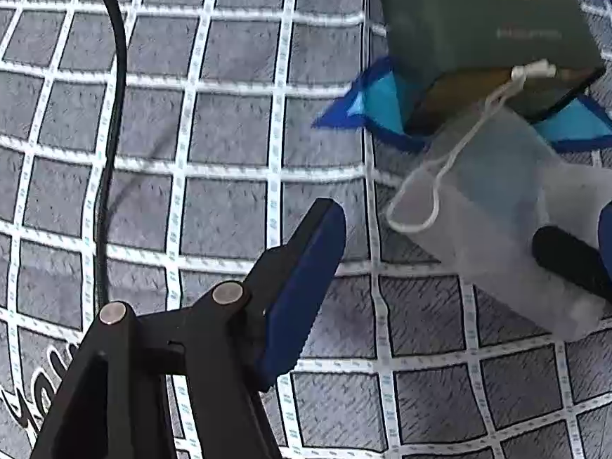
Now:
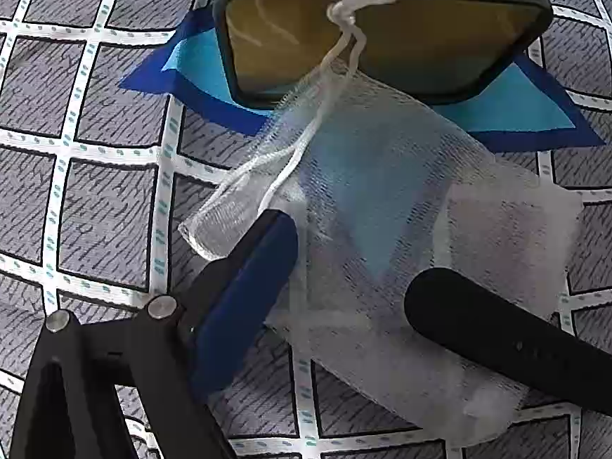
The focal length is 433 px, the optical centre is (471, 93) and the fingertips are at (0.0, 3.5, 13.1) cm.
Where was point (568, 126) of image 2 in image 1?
[608, 134]
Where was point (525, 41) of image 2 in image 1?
[586, 85]
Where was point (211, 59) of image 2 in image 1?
[383, 104]
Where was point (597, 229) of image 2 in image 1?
out of view
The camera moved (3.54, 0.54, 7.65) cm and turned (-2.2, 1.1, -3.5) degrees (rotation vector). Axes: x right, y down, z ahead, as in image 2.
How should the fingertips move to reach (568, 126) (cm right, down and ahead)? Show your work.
In image 1: (608, 134)
Lens distortion: too large to triangulate
Estimated depth ≈ 16.3 cm
Right of the camera = (x - centre x) · depth / focal length = (568 - 471) · 16.3 / 433 = 3.7 cm
Down from the camera = (y - centre y) · depth / focal length = (126 - 93) · 16.3 / 433 = 1.2 cm
From the fingertips = (right, down, depth) - fingertips = (3.7, 1.2, 16.3) - (0.0, 3.5, 13.1) = (3.7, -2.3, 3.2) cm
If I closed now, would that point be between the fingertips? no
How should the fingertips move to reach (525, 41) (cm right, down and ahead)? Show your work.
In image 1: (586, 85)
Lens distortion: too large to triangulate
Estimated depth ≈ 11.6 cm
Right of the camera = (x - centre x) · depth / focal length = (525 - 471) · 11.6 / 433 = 1.4 cm
Down from the camera = (y - centre y) · depth / focal length = (41 - 93) · 11.6 / 433 = -1.4 cm
From the fingertips = (right, down, depth) - fingertips = (1.4, -1.4, 11.6) - (0.0, 3.5, 13.1) = (1.4, -4.9, -1.5) cm
If I closed now, would that point be between the fingertips? no
